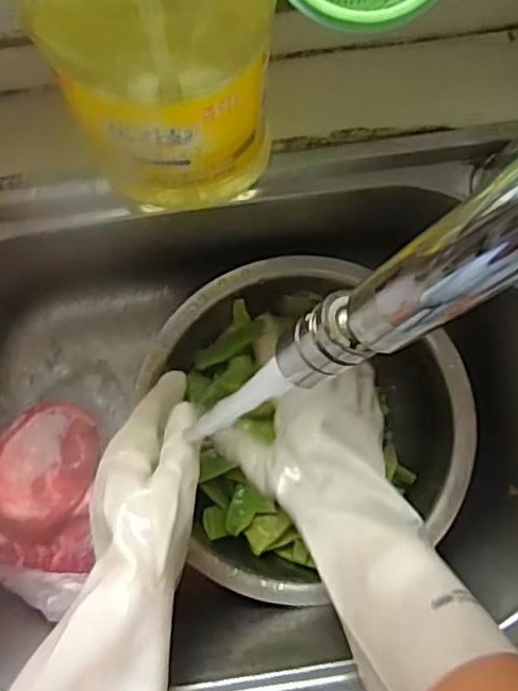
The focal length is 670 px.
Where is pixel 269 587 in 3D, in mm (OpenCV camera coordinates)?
(9, 195, 552)

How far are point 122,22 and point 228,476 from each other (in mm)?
386

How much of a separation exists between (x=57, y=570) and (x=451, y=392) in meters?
0.34

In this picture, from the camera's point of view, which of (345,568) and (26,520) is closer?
(345,568)

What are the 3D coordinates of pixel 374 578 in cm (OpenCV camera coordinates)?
(7.2, 14.4, 42.3)

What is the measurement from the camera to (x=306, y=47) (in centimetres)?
46.7

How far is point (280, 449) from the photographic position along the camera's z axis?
52.1cm

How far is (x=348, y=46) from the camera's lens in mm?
468

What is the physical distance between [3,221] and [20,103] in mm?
88

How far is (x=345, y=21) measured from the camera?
0.929 ft

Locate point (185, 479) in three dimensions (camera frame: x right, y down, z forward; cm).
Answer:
(-5.1, 9.2, 46.7)

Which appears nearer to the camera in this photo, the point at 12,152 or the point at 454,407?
the point at 12,152

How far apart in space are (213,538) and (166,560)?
0.14m

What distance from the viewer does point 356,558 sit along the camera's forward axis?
1.454 ft

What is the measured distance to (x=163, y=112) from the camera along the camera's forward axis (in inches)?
13.08

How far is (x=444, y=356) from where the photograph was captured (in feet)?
1.83

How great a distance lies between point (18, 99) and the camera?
480 millimetres

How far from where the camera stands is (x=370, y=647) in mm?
405

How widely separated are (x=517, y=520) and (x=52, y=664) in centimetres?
35.5

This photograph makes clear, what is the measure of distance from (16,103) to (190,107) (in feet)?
0.70

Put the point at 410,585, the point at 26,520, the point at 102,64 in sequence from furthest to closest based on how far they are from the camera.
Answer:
the point at 26,520
the point at 410,585
the point at 102,64

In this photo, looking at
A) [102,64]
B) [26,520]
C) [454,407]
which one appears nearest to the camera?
[102,64]

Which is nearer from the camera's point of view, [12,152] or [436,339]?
[12,152]
